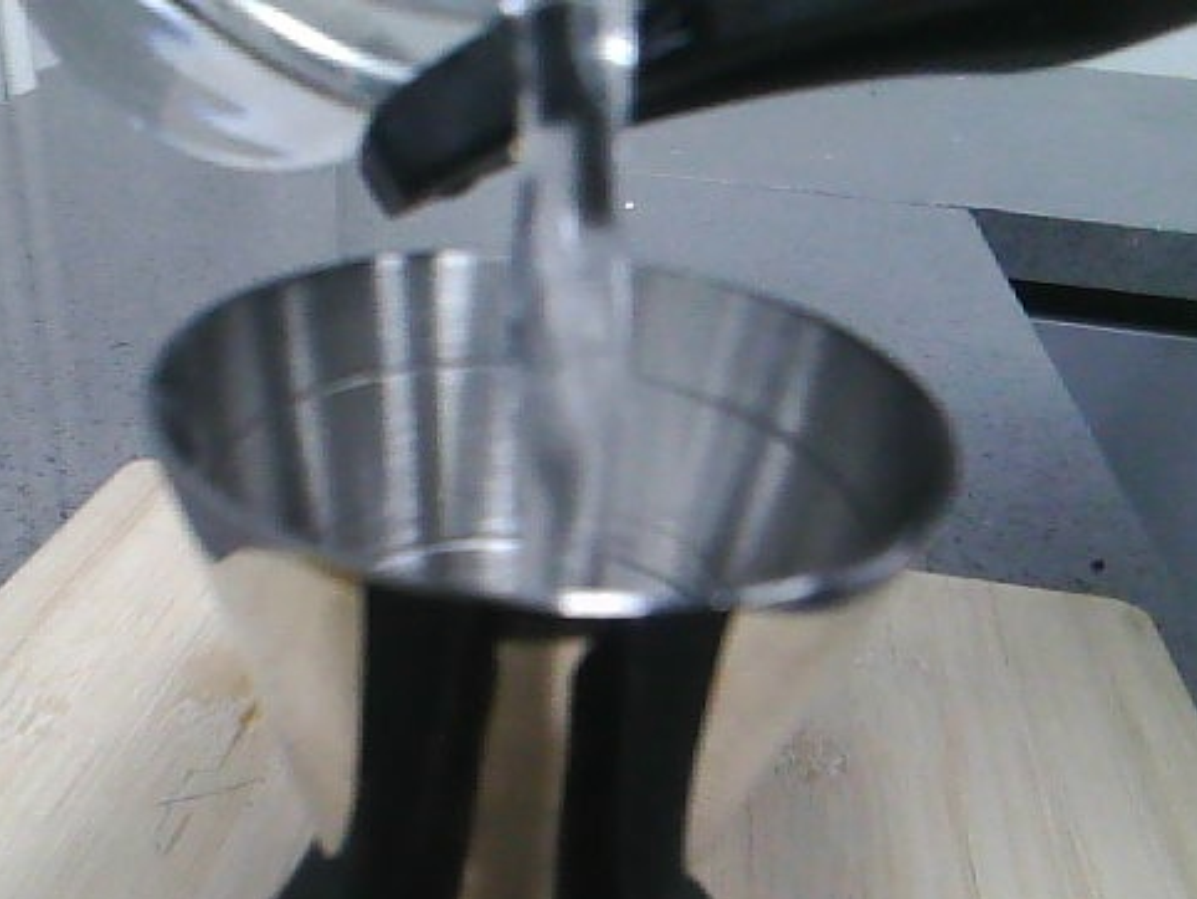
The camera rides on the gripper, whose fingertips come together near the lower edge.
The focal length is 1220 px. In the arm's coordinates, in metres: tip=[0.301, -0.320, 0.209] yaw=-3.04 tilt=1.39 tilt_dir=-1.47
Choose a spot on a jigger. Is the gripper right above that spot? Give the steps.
Jigger: at (505, 721)
Spot straight below the gripper: (488, 893)
Error right in the picture: about 0.000 m
Error up in the picture: about -0.038 m (as if seen from straight overhead; perspective puts the point's pixel above the landing spot)
Picture right, in the arm's axes = (cos(yaw), sin(yaw)) = (cos(-3.04), sin(-3.04)) = (-0.995, -0.101)
Picture up, in the arm's axes = (-sin(yaw), cos(yaw)) = (0.101, -0.995)
Move = error right * picture right + error up * picture up = 0.000 * (-0.995, -0.101) + (-0.038) * (0.101, -0.995) = (-0.004, 0.038) m
Goal = tip + move = (0.301, -0.320) + (-0.004, 0.038) = (0.297, -0.282) m
Length of the move = sqrt((-0.004)^2 + 0.038^2) = 0.038 m
Lined up (within 0.02 m)? 0.038 >= 0.02, so no
